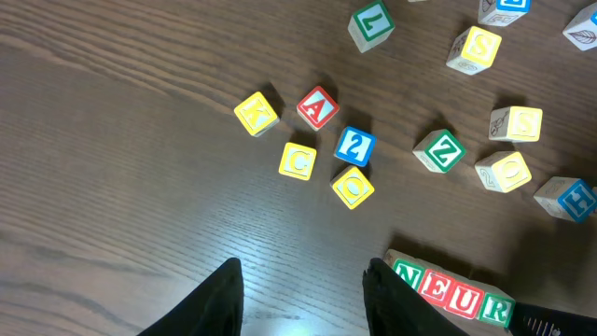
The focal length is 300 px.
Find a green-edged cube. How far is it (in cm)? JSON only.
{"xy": [438, 150], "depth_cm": 27.8}
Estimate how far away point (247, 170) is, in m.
0.31
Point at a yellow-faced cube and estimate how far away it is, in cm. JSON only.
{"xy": [353, 188], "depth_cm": 28.1}
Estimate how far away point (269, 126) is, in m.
0.29
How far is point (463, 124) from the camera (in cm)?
30.6
